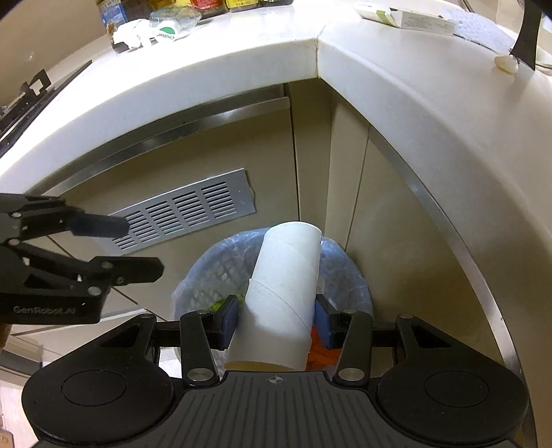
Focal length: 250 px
Input: the surface at <391, 312> further than 0.5m from cam
True or false?
Output: False
Input: From where this photo was taken, how far away is the surface at <460, 69>?
Output: 0.12m
Input: Say the depth of the surface at <105, 94>.
Output: 0.16m
Input: Guess how far the surface at <145, 235> is from the lens.
Output: 0.32m
Input: What depth would a depth sensor at the camera report for the surface at <315, 315>?
Output: 0.13m
Input: Find the depth of the surface at <251, 255>.
Output: 0.36m
Input: how far away is the surface at <304, 129> from the camera in this shot
Output: 0.26m
